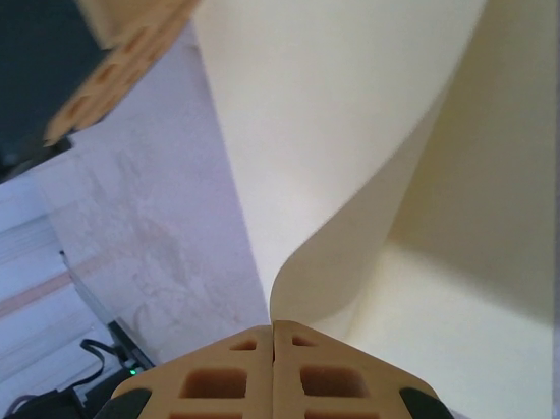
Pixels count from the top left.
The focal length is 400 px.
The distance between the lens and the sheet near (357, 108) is 9.3 centimeters.
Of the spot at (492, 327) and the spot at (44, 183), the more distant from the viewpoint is the spot at (44, 183).
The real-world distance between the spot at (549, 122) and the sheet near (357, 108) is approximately 3.9 centimeters.
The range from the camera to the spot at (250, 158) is 13.5 centimeters.
